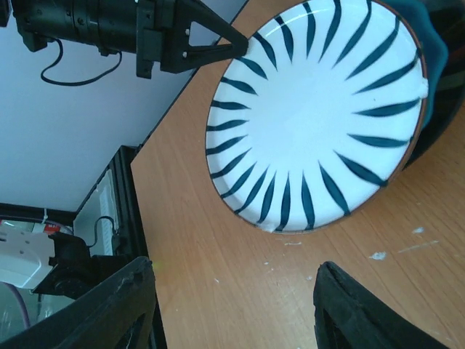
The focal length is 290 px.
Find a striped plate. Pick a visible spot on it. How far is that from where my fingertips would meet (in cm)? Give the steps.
Where the fingertips would meet: pixel (236, 270), depth: about 9.6 cm
Striped plate: pixel (315, 116), depth: about 25.2 cm
Forward = object depth - fingertip depth = 25.2 - 9.6 = 15.6 cm
Right of the fingertips: about 7.3 cm
Down from the fingertips: about -8.3 cm
Distance = sqrt(forward^2 + right^2 + down^2) = sqrt(15.6^2 + 7.3^2 + (-8.3)^2) = 19.1 cm
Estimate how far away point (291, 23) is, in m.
0.263
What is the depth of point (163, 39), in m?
0.252
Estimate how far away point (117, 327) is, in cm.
6.9
